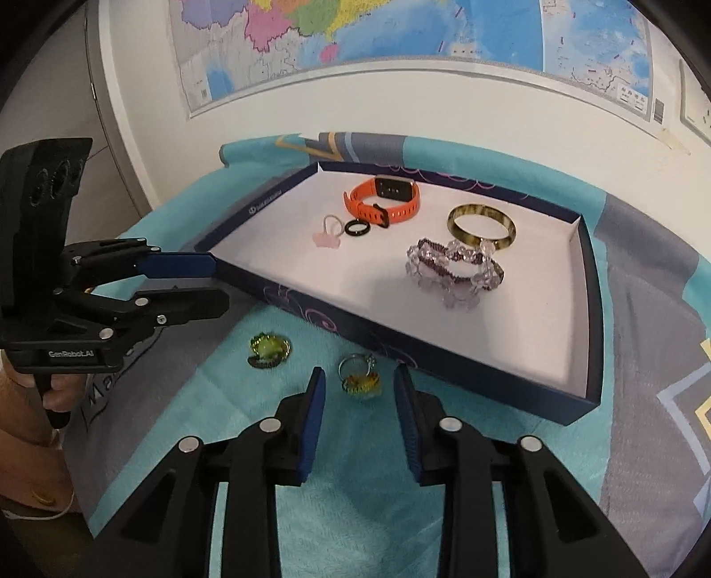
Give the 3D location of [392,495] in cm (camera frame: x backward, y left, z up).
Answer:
(-10.1, -1.6, -8.5)

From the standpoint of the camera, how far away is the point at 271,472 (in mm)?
62

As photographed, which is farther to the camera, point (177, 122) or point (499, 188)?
point (177, 122)

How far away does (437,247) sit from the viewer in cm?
19.1

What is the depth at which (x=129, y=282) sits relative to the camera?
241mm

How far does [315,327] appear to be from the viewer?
170mm

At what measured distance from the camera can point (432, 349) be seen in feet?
0.39

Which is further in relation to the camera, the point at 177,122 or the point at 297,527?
the point at 177,122

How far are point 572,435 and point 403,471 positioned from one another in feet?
0.31

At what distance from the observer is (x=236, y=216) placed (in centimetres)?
23.0

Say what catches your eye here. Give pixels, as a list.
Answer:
- glass-charm ring [361, 378]

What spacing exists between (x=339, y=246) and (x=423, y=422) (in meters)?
0.17

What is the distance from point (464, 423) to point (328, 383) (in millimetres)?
85

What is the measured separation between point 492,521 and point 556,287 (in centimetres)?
18.1

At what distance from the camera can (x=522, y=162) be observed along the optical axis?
0.23 m

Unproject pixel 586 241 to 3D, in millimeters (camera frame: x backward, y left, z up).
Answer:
(-156, -182, 52)

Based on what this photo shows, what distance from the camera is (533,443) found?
62 mm

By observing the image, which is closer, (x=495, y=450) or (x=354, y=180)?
(x=495, y=450)
